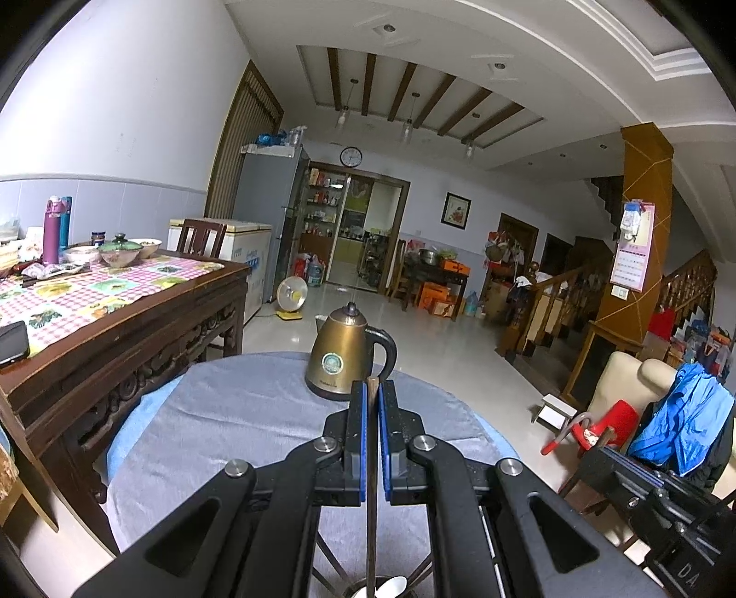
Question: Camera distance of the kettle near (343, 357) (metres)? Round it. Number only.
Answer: 0.7

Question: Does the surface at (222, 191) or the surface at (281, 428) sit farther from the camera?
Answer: surface at (222, 191)

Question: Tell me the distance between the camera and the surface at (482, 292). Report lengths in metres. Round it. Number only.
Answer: 5.0

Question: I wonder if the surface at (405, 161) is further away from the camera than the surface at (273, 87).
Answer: Yes.

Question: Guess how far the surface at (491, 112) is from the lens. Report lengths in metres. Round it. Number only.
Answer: 2.4

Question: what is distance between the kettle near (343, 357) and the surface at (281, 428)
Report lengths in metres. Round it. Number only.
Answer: 0.2

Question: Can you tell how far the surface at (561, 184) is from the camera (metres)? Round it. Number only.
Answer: 4.0

